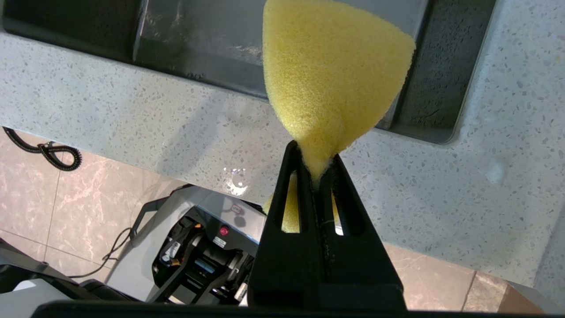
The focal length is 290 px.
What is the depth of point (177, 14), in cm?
52.3
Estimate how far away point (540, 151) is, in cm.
24.8
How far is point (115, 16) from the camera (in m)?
0.463
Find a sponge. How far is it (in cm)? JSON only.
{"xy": [338, 52], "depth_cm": 9.8}
